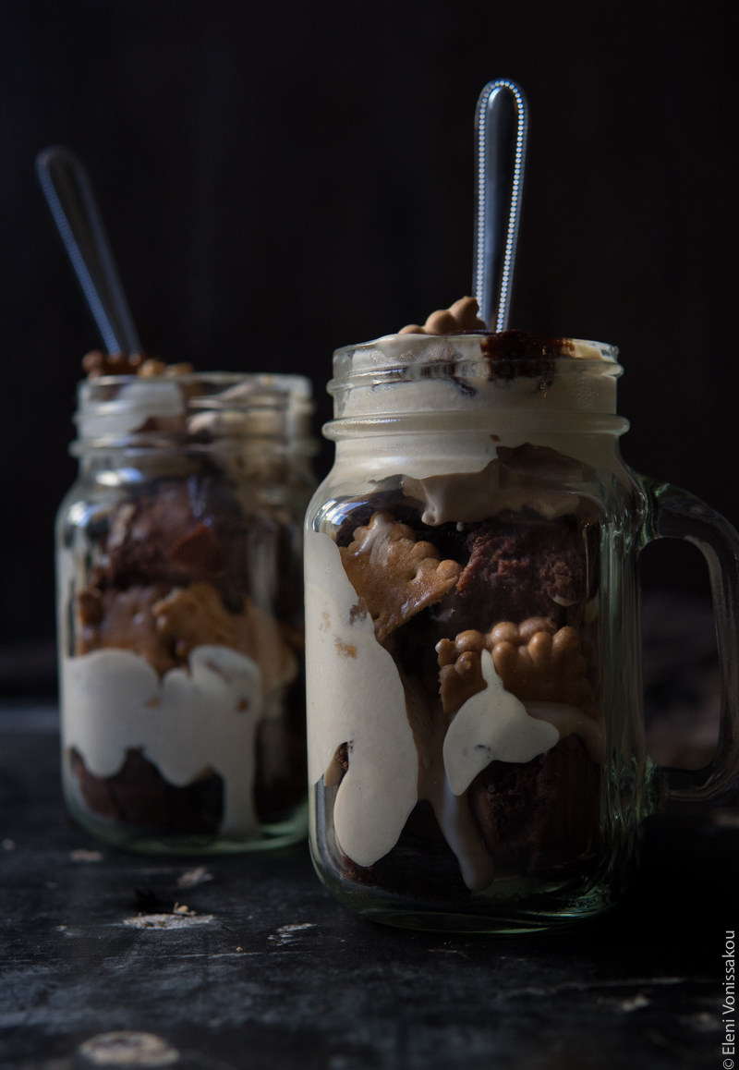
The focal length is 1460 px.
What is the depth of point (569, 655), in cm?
31.1
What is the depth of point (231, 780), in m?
0.382
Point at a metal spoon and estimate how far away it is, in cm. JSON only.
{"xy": [499, 196], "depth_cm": 34.7}
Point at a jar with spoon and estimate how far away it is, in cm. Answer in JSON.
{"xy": [176, 583], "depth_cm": 38.3}
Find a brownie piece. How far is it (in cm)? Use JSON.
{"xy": [151, 797], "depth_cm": 38.2}
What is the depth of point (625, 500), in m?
0.330
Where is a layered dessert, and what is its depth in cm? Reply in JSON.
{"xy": [459, 615], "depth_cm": 31.3}
